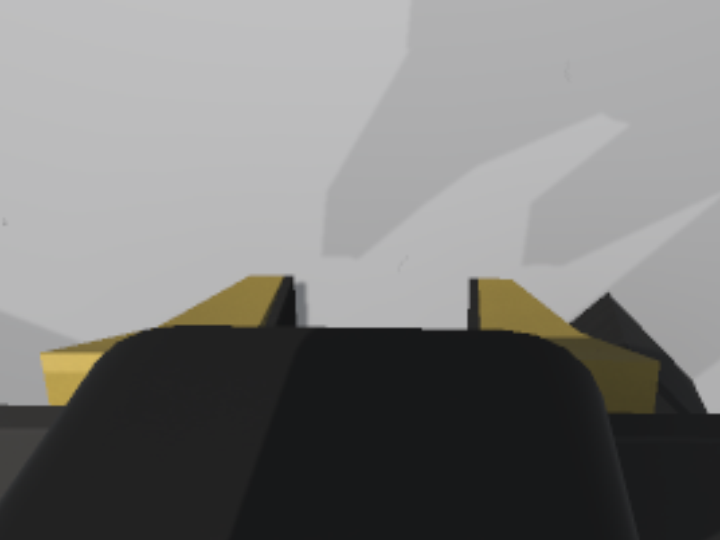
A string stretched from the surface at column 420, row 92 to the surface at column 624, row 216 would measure 0.048m.
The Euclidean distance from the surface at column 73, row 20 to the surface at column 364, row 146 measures 0.060m.
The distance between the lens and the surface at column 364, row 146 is 0.169m.
